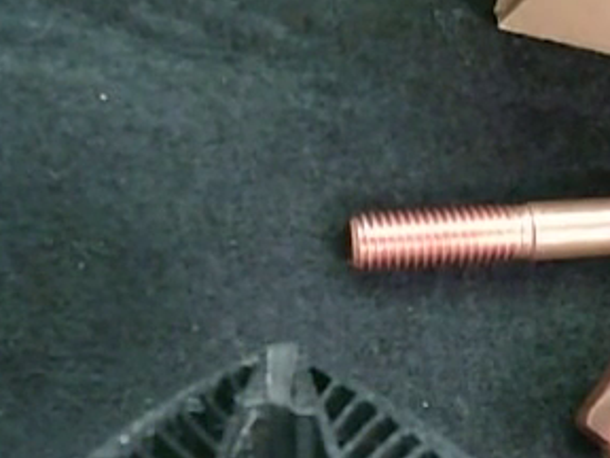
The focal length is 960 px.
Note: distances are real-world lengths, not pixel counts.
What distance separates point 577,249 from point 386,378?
0.036 metres

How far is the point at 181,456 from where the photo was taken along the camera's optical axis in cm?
10.4

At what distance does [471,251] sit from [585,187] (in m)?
0.029

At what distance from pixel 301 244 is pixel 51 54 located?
1.87 inches

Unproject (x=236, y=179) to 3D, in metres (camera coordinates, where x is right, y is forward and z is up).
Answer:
(-0.011, 0.150, 0.008)

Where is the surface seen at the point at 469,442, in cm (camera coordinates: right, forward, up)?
(2.6, 15.0, -3.3)

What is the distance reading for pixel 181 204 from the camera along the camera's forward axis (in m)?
0.149

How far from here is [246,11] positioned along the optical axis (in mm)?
153

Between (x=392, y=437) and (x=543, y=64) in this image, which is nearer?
(x=392, y=437)

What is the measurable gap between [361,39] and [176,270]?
0.047m

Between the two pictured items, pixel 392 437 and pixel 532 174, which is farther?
pixel 532 174

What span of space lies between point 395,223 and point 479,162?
2.3 centimetres

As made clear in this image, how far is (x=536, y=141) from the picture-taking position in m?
0.158

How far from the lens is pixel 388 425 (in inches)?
4.31

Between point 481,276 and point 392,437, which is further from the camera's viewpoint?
point 481,276

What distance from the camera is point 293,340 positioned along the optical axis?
0.488 ft

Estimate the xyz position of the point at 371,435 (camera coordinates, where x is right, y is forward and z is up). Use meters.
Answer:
(0.008, 0.108, -0.023)

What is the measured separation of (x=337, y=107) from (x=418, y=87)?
0.014m

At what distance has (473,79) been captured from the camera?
15.8 centimetres

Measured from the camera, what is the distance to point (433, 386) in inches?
5.93

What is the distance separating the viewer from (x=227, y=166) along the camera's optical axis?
15.0 centimetres
